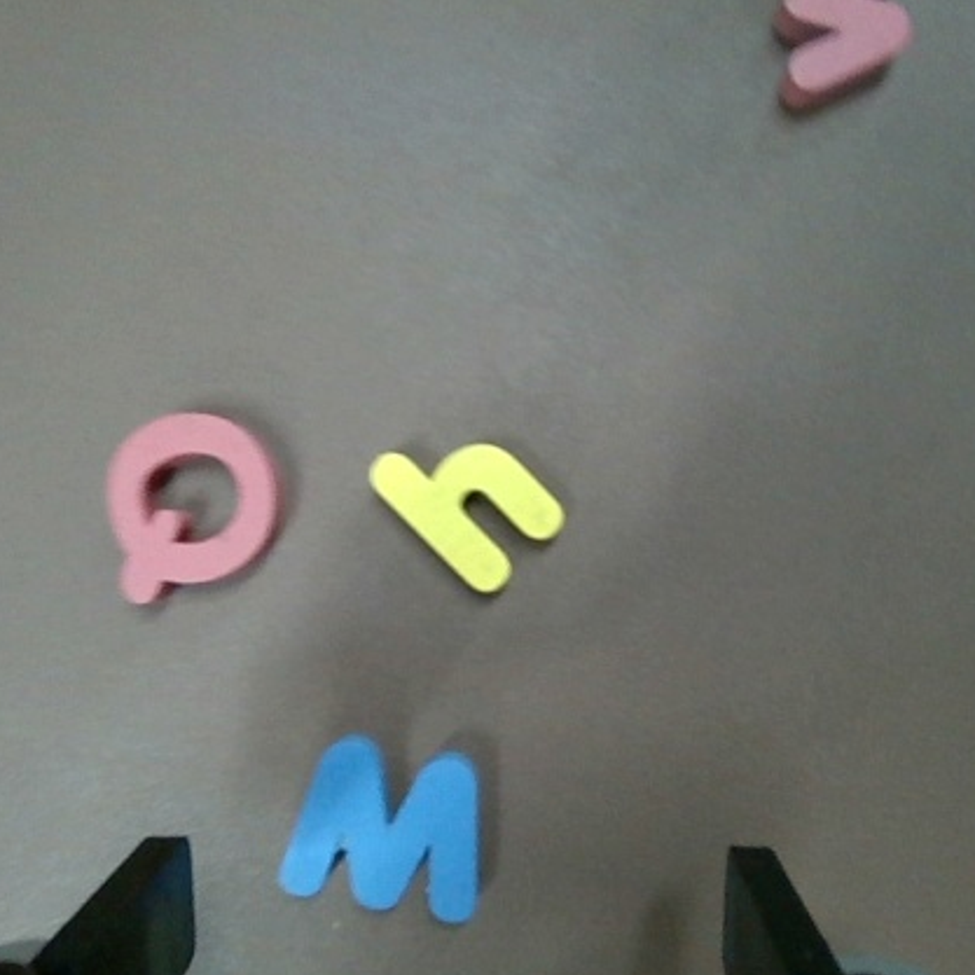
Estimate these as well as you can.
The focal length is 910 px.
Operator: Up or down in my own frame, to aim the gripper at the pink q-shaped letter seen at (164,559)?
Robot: up
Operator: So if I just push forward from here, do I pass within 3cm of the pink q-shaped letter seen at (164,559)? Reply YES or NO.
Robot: NO
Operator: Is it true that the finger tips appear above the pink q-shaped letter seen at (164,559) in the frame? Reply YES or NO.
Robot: NO
